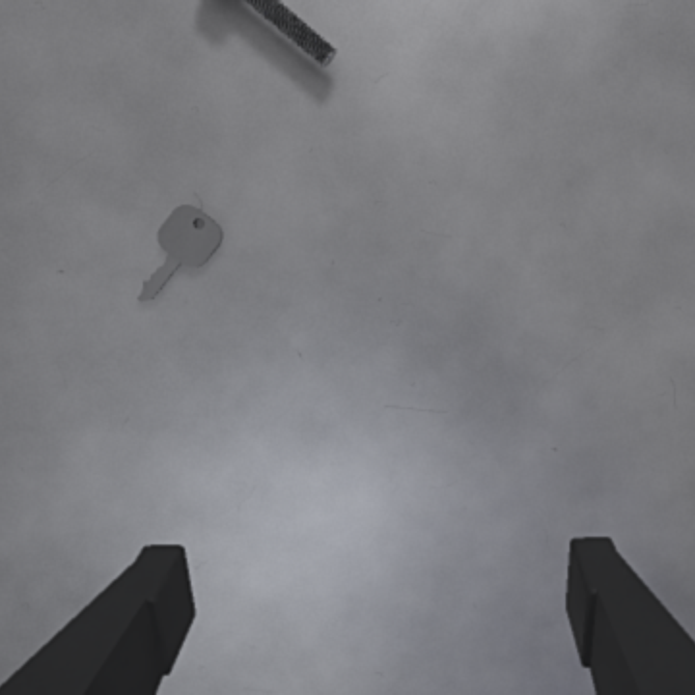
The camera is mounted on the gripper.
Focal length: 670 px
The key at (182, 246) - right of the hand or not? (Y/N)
N.

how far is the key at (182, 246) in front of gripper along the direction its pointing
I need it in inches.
5.2 in.

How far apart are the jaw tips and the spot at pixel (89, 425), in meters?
0.169 m.

